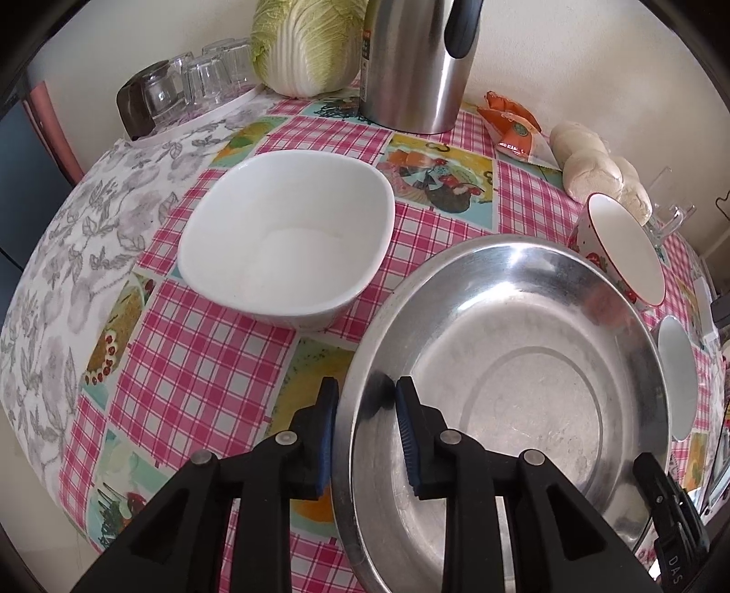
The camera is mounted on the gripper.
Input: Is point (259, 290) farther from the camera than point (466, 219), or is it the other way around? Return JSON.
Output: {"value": "point (466, 219)"}
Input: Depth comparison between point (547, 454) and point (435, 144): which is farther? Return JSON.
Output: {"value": "point (435, 144)"}
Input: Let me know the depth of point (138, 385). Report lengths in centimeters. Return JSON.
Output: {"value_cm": 14.8}
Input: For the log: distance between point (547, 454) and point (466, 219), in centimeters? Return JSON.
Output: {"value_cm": 18.8}
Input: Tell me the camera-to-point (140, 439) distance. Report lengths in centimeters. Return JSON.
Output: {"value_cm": 13.3}
